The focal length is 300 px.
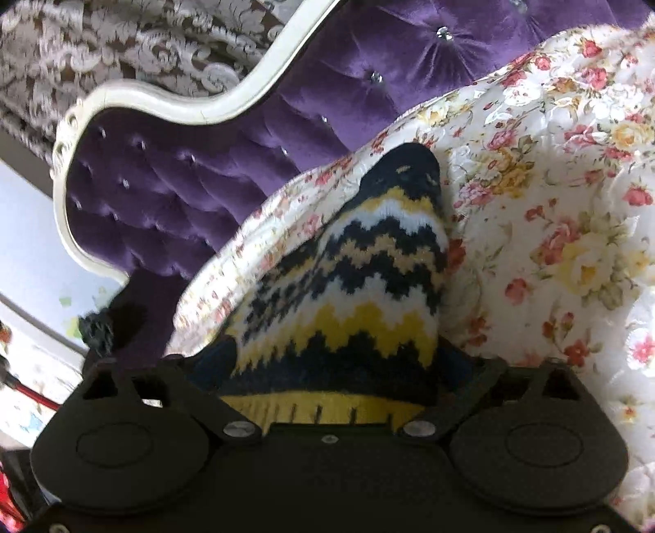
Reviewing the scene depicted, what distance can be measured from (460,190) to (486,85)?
0.383ft

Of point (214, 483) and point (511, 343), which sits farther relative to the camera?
point (511, 343)

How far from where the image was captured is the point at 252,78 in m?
0.35

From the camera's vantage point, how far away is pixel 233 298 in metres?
0.35

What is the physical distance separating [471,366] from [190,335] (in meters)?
0.41

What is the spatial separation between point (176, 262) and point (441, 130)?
58.1 cm

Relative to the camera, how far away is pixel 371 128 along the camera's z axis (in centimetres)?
32.4

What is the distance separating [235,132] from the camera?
41.9 cm

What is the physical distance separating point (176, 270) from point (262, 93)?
0.43m

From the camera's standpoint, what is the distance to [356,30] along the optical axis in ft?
0.77

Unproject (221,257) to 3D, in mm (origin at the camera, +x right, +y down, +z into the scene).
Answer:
(-191, -28, 504)

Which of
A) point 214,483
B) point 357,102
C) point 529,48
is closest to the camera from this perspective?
point 214,483

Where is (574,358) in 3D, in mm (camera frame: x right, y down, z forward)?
(91, 32, 85)

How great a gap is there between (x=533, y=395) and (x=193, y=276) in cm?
66.0

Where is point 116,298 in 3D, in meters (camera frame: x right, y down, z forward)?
(-0.482, 0.055, 0.556)

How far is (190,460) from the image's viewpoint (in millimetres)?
44

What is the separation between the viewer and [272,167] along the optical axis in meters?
0.44

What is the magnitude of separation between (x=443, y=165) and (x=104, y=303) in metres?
0.86

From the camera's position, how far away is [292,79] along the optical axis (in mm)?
318

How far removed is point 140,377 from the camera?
7.2cm

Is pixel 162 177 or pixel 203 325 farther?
pixel 162 177

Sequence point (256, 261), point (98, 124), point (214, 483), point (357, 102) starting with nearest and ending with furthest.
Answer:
point (214, 483), point (357, 102), point (256, 261), point (98, 124)

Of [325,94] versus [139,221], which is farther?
[139,221]
